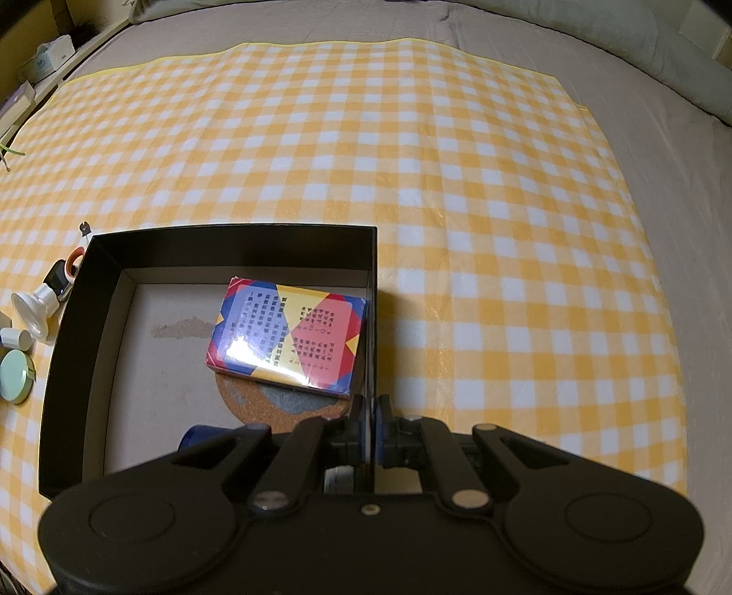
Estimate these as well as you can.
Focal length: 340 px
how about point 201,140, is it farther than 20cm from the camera yes
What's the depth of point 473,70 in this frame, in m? 0.371m
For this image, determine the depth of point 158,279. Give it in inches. 8.9in
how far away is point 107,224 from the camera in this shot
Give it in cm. 25.9cm
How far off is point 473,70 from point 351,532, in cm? 52.0cm
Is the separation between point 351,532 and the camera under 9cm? yes
